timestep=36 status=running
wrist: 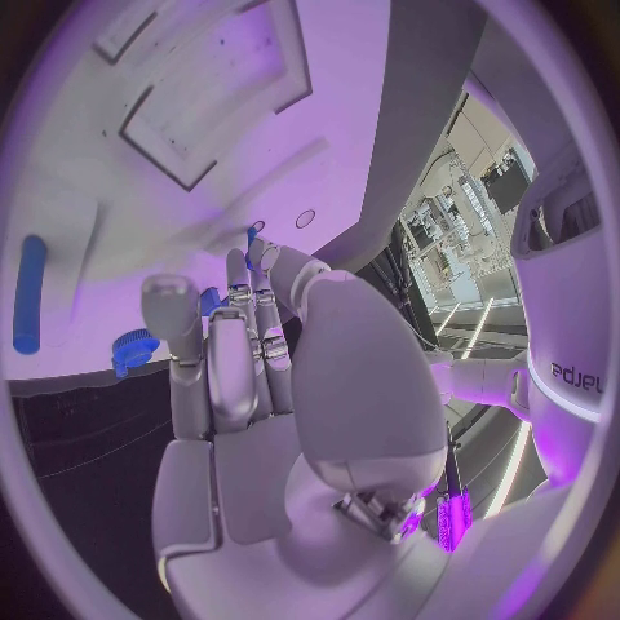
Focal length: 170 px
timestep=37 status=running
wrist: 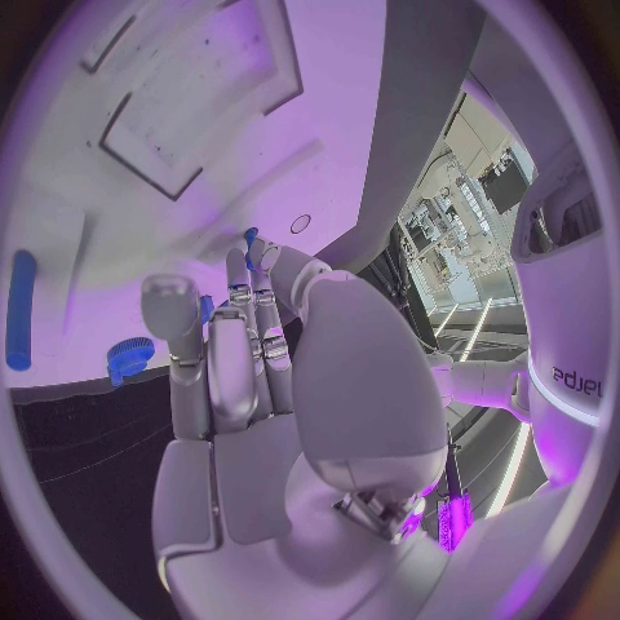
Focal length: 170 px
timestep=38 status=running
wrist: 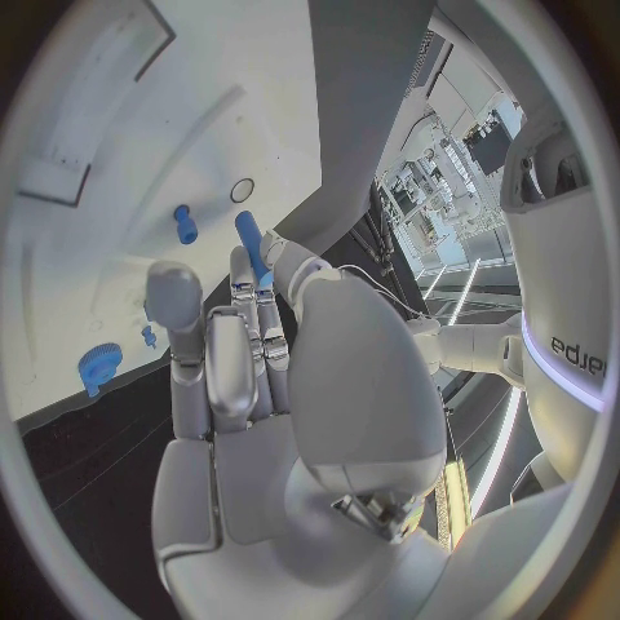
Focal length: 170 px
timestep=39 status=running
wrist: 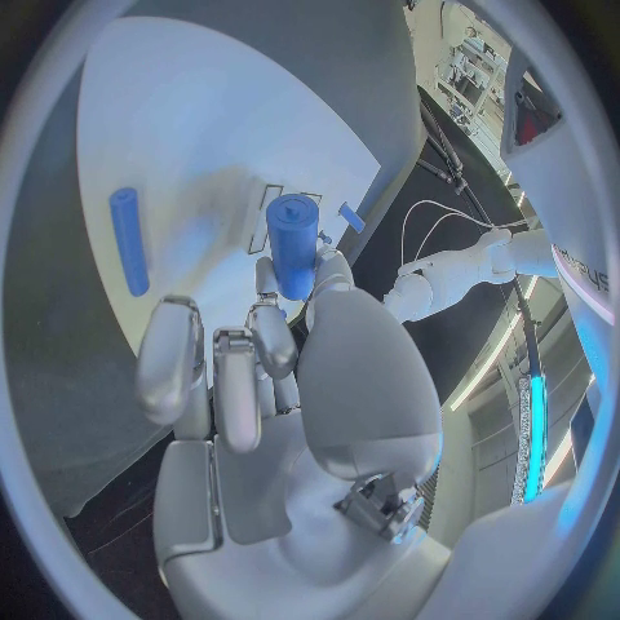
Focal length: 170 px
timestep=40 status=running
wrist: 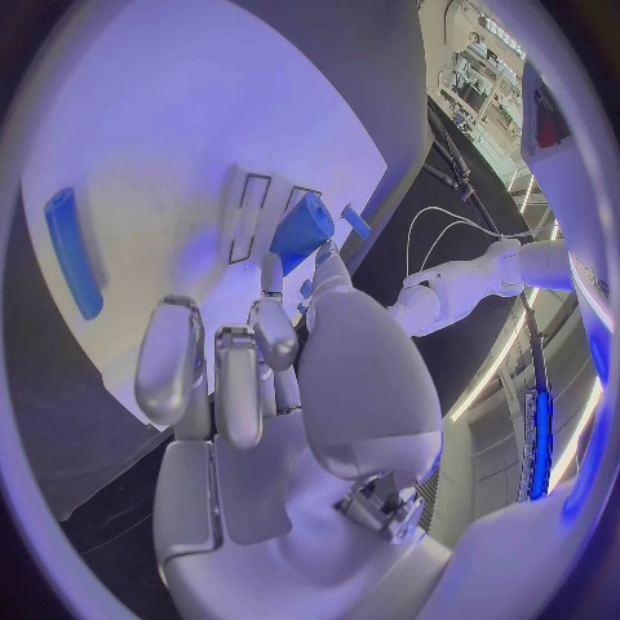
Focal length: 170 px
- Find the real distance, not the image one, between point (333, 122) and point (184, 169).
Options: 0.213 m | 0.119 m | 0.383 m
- 0.119 m
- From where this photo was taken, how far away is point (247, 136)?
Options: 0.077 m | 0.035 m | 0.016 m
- 0.077 m
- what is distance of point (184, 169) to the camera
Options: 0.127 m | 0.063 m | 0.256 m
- 0.063 m
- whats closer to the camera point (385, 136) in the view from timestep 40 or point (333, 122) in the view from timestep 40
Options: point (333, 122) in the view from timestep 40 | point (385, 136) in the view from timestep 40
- point (333, 122) in the view from timestep 40
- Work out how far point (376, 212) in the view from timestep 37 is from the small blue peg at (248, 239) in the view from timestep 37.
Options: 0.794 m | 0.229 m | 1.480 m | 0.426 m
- 0.229 m
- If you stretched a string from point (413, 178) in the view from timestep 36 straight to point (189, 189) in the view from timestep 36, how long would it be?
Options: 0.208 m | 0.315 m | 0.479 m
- 0.315 m
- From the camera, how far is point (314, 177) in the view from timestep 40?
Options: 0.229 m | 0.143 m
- 0.143 m
